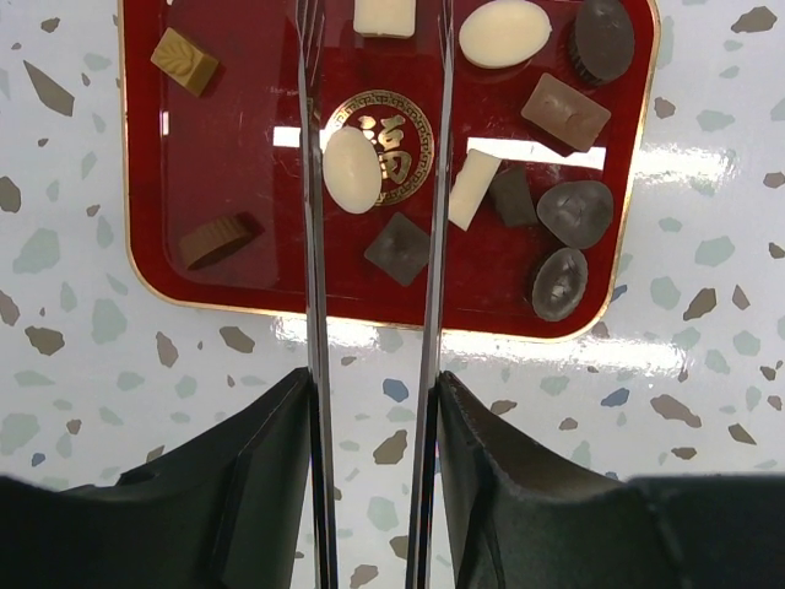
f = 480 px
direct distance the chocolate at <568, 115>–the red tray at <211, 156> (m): 0.17
